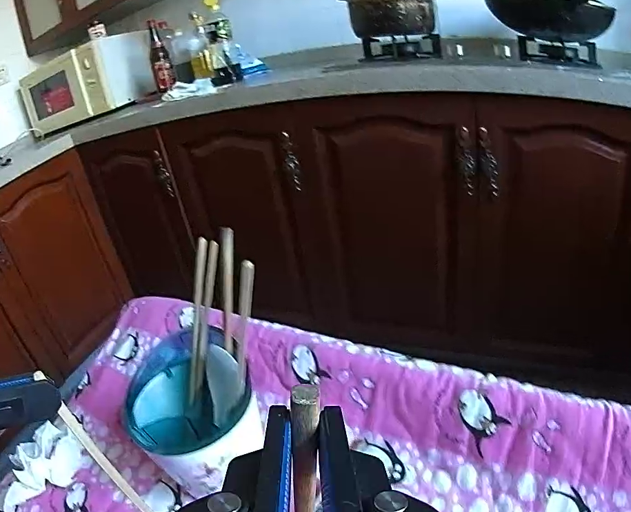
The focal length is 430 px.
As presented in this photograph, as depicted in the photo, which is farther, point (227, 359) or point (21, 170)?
point (21, 170)

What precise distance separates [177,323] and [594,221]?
2.706ft

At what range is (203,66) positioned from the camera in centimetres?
121.6

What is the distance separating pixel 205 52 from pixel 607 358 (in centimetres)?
144.2

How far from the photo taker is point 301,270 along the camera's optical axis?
3.797ft

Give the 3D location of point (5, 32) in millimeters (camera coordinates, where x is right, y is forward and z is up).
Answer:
(-1311, 1305, 1049)

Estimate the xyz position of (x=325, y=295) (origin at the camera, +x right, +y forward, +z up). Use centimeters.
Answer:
(2.7, 117.3, -10.8)

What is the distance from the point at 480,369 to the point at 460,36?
1.005m

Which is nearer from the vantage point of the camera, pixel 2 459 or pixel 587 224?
pixel 587 224

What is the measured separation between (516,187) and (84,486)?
90.0 centimetres

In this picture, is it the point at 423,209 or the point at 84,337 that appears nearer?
the point at 423,209

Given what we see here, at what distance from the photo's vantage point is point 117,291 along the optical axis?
1446 mm

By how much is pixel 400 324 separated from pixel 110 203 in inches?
39.22

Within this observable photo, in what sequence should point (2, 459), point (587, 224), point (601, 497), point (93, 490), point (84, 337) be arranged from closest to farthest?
point (601, 497), point (93, 490), point (587, 224), point (2, 459), point (84, 337)

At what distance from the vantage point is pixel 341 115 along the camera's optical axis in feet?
2.898

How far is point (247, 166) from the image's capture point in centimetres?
104.4

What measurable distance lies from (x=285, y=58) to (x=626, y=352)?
1.382 meters

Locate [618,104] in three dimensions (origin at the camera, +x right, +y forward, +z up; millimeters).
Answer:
(567, 617, 307)

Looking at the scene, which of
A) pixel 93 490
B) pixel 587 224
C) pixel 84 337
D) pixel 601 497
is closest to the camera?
pixel 601 497

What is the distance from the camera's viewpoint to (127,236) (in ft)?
4.449

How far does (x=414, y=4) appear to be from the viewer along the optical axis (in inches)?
33.80

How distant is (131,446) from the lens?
430 mm

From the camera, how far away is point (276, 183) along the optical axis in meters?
1.040
